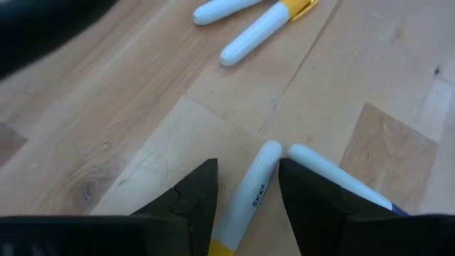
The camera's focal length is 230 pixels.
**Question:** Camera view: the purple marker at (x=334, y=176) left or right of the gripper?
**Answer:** Right.

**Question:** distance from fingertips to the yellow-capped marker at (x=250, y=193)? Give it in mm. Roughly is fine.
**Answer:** About 24 mm.

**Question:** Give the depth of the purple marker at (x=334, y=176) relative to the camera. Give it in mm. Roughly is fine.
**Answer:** About 86 mm.

